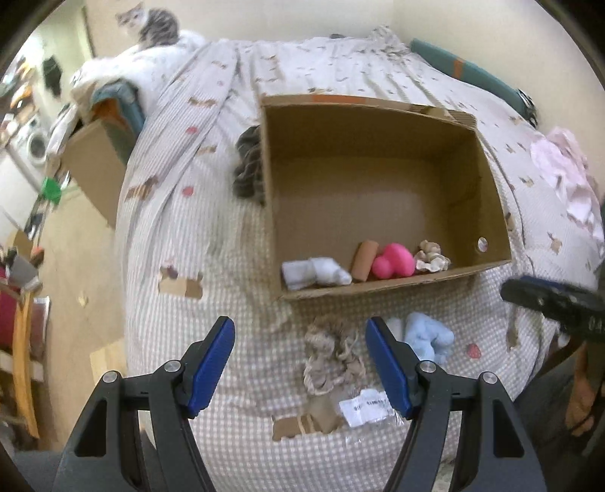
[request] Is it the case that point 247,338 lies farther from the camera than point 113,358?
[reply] No
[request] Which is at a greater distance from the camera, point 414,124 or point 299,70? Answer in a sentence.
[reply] Of point 414,124 and point 299,70, the more remote from the camera is point 299,70.
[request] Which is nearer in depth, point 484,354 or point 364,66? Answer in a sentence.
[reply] Of the two, point 484,354 and point 364,66, the one nearest the camera is point 484,354.
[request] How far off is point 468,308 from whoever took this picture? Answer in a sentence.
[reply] The camera sees point 468,308 at a depth of 24 cm.
